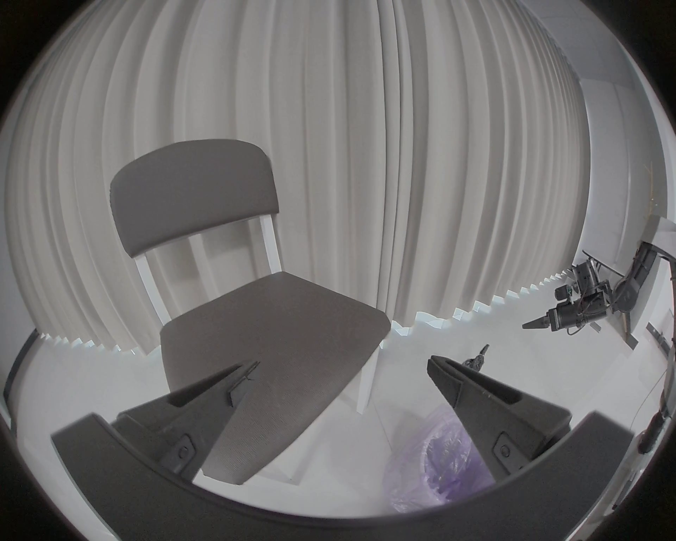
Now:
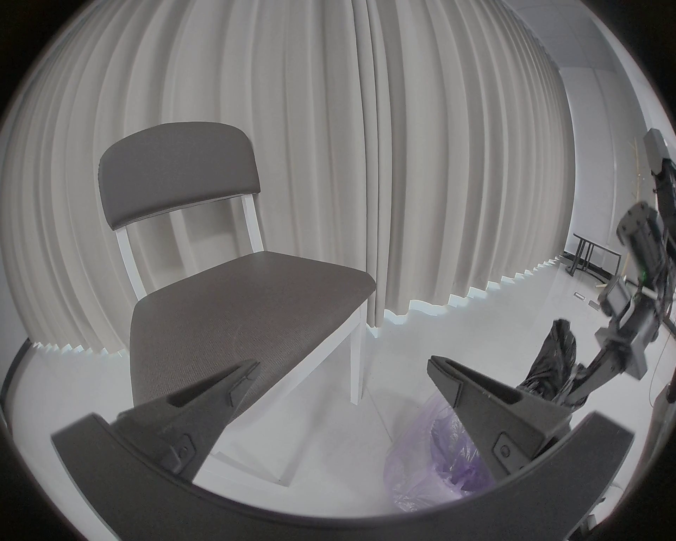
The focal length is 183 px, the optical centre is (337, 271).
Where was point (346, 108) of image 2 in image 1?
[367, 126]
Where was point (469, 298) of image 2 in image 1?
[474, 312]
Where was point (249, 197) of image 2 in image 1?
[268, 216]
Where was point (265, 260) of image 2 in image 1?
[283, 285]
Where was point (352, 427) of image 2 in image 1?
[357, 434]
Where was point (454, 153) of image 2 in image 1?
[472, 173]
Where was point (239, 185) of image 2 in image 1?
[258, 207]
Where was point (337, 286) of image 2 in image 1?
[357, 328]
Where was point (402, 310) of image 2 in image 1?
[409, 322]
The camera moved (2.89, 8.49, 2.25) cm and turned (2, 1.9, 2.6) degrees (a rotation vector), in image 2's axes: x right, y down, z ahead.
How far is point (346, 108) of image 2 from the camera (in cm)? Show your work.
In image 1: (367, 126)
Lens distortion: too large to triangulate
Depth ≈ 45.3 cm
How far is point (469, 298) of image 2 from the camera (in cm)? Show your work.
In image 1: (474, 312)
Lens distortion: too large to triangulate
Depth ≈ 97.4 cm
